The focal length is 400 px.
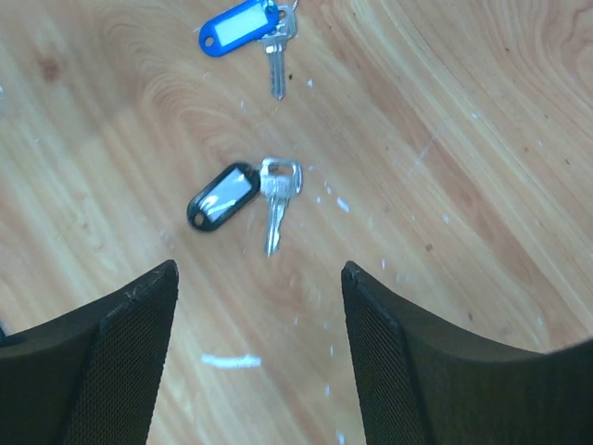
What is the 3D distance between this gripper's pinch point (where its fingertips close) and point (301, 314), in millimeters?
79

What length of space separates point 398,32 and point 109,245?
8.01 inches

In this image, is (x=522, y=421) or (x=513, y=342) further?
(x=513, y=342)

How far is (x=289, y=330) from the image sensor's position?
0.219 m

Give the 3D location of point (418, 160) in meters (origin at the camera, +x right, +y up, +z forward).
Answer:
(0.065, 0.033, 0.216)

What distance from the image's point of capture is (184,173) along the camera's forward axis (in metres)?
0.227

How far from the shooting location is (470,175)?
0.213 meters

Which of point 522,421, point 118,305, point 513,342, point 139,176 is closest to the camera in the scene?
point 522,421

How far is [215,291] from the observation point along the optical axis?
0.223 m

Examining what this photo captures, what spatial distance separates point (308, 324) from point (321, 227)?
53 mm

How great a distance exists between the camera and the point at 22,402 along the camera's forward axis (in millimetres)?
56

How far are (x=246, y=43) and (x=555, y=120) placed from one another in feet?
0.555

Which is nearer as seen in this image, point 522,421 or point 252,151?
point 522,421

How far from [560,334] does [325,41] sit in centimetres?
19.7

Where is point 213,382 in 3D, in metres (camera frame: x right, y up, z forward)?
(-0.047, -0.090, 0.221)

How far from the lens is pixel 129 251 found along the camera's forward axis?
228 mm

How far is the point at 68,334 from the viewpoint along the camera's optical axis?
0.078 m

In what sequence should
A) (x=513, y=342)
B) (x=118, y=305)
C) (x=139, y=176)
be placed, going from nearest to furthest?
(x=118, y=305) < (x=513, y=342) < (x=139, y=176)

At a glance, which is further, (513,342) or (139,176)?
(139,176)

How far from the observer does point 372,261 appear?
216 mm

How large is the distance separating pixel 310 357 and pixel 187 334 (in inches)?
2.78

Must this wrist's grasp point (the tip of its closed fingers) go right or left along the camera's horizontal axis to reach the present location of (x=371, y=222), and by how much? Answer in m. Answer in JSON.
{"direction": "right", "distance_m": 0.054}

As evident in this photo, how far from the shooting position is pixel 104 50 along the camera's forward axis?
0.234m

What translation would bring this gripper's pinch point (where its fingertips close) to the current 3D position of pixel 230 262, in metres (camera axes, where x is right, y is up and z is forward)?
(-0.023, -0.004, 0.074)

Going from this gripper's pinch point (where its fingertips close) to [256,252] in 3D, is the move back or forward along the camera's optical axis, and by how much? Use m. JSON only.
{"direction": "forward", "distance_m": 0.073}

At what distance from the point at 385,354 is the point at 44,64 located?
0.861ft

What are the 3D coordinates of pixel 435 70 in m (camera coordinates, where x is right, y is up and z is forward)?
(0.075, 0.081, 0.217)
